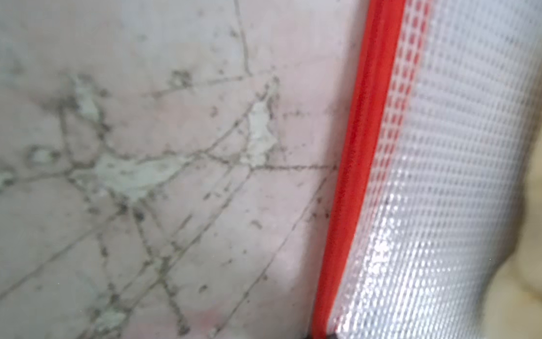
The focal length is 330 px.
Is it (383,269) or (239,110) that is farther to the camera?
(383,269)

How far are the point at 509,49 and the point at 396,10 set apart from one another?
0.040 metres

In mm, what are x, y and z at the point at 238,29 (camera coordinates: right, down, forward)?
(-6, -26, 67)

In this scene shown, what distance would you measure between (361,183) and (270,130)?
2.7cm

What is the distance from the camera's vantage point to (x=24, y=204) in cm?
6.5

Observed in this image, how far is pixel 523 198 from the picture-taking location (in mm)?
102

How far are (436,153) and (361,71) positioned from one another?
33mm

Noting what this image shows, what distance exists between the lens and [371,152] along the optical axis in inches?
3.13

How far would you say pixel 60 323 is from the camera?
7.3 cm

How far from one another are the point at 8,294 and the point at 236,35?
0.205 feet

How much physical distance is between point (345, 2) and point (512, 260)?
99mm

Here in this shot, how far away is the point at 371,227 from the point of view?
8.8 cm

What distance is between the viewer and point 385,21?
2.81 inches

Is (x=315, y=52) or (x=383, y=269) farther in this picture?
(x=383, y=269)

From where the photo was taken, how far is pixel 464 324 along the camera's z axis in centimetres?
11.3

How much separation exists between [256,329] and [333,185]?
41 millimetres

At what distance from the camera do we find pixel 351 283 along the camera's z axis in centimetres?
9.1

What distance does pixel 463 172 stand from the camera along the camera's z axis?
0.299 feet

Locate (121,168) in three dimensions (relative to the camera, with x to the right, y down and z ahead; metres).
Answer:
(-0.028, 0.000, 0.068)

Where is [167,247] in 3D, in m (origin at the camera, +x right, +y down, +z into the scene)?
(-0.021, 0.016, 0.075)

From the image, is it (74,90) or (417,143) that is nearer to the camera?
(74,90)
